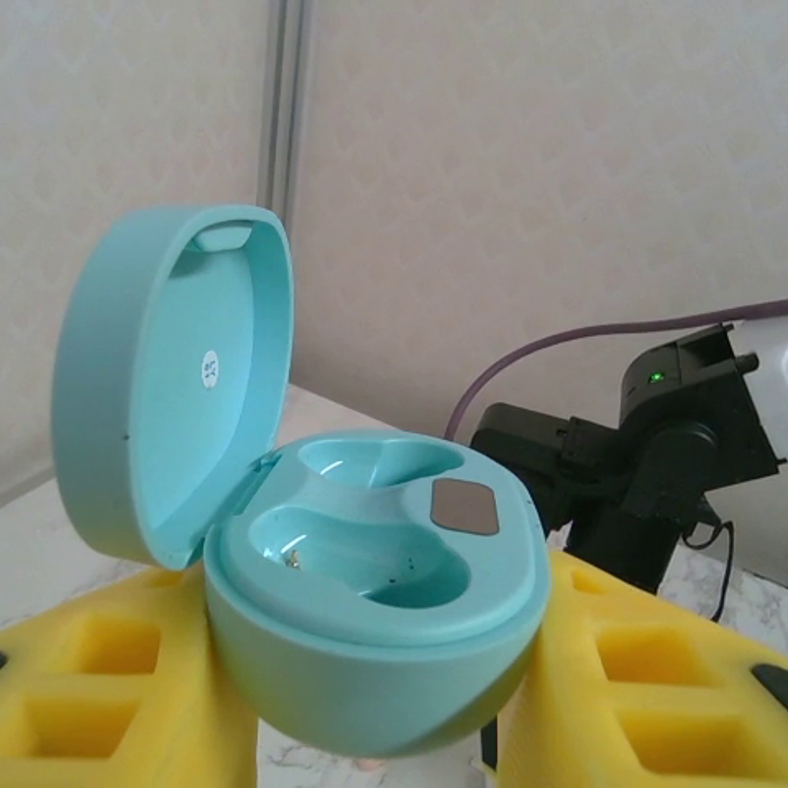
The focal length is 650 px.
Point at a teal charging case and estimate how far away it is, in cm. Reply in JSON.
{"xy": [376, 565], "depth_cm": 8.5}
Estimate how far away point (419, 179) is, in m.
0.72
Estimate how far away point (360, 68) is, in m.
0.70
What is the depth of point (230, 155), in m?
0.72
